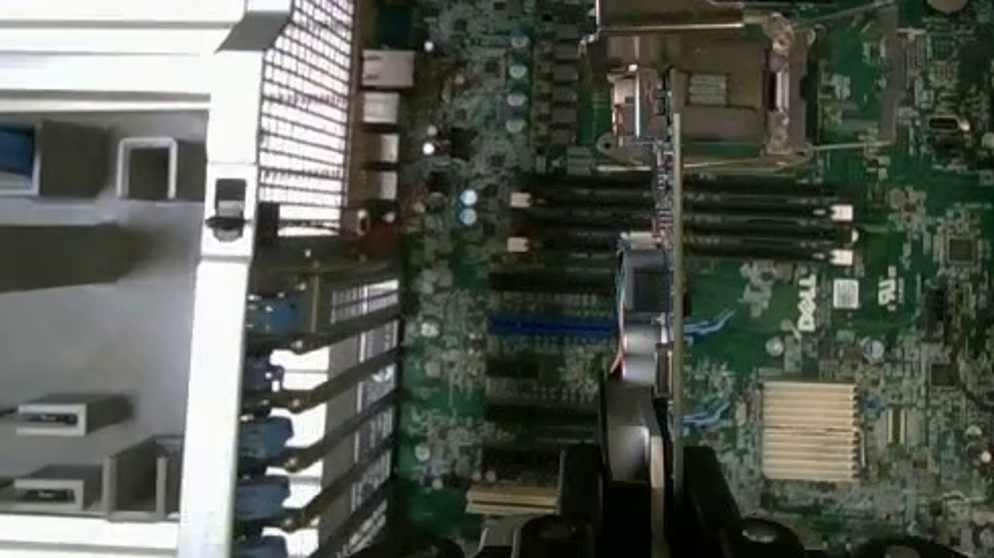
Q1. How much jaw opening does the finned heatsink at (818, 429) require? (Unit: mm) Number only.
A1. 46

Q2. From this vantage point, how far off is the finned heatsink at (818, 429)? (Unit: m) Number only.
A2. 0.369

